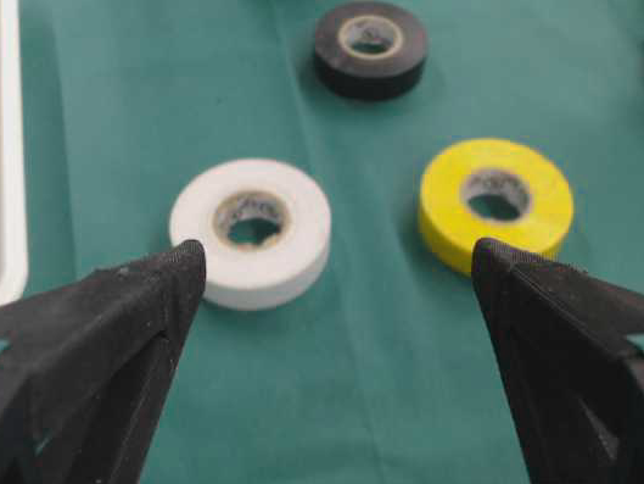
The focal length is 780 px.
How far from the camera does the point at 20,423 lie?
0.09 meters

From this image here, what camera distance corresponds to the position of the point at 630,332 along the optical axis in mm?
105

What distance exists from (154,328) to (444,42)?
1.234 feet

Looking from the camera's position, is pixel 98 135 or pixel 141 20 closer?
pixel 98 135

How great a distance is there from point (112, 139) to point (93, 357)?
0.33 m

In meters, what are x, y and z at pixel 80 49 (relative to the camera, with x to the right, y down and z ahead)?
(-0.144, -0.115, 0.459)

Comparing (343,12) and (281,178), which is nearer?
(281,178)

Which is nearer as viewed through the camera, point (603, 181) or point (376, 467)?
point (376, 467)

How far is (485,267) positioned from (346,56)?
300mm

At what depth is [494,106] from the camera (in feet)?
1.44

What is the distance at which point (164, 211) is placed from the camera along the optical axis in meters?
0.39

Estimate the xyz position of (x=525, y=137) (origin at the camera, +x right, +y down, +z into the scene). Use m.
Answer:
(0.112, -0.058, 0.427)

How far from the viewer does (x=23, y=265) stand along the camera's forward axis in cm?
32.2

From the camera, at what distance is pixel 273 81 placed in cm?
44.8

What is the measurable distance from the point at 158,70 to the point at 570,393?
370 mm

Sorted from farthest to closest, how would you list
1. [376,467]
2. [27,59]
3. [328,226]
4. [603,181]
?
[27,59]
[603,181]
[328,226]
[376,467]

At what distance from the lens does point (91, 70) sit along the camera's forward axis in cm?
44.9

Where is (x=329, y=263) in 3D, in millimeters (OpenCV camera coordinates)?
(4, 11, 376)

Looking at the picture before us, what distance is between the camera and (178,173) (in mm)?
407

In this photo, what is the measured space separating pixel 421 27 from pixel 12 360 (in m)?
0.39

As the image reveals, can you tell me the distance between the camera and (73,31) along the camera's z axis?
0.47 metres

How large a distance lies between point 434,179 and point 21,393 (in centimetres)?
31.1

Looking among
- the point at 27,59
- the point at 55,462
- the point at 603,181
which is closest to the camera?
the point at 55,462
